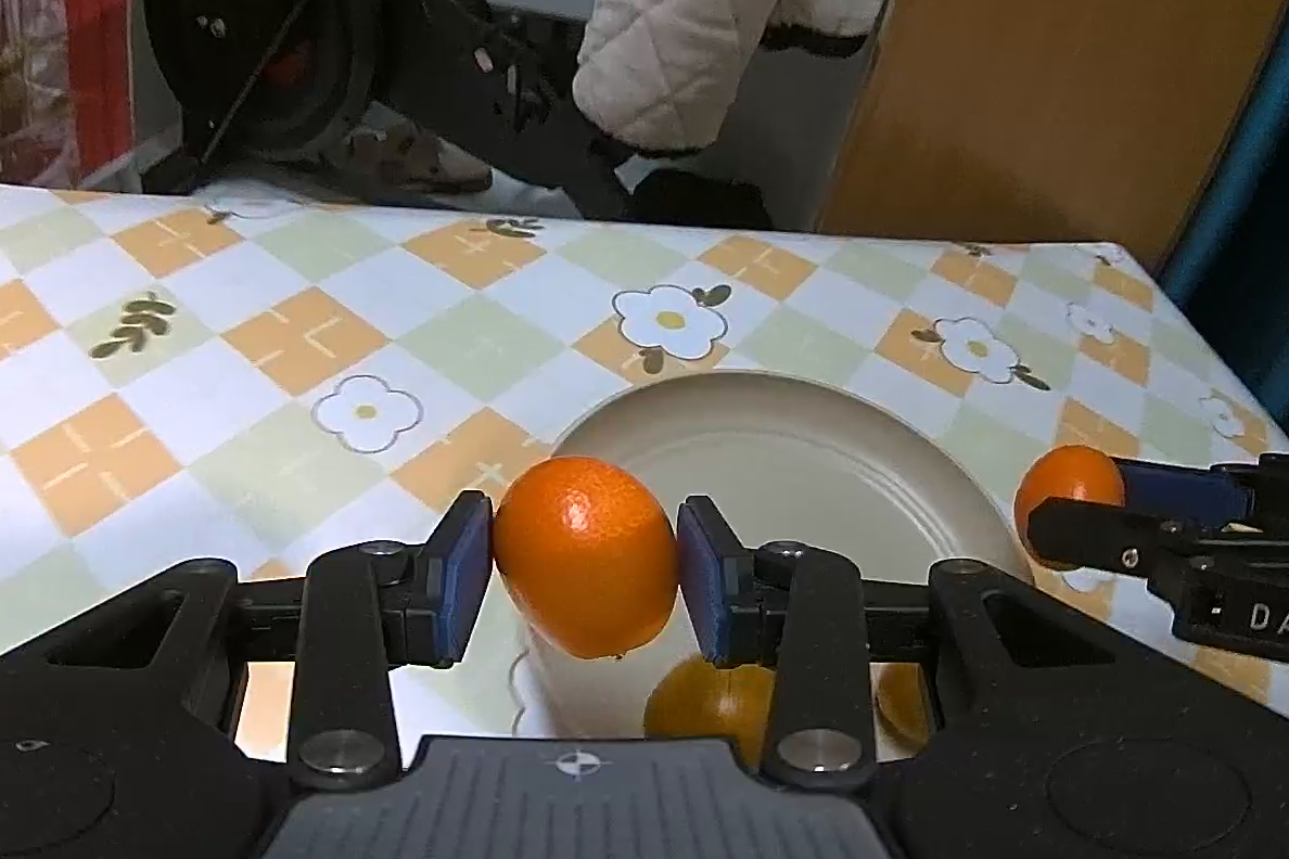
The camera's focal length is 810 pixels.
Q: The orange at (x=586, y=569) width? Use cm. Round it. Write numbers in words.
A: Three centimetres
Q: how far the plate at (x=817, y=456) from the orange at (x=586, y=569)
Use cm. Round it. Write numbers in words.
A: Twenty-two centimetres
Q: From where this photo was taken, how far away is the orange at (x=586, y=569)? Use cm. Round it. Write numbers in words.
A: Fourteen centimetres
Q: camera to the plate at (x=817, y=456) distance pls
Use cm. Round it. Write numbers in words.
A: Thirty-three centimetres
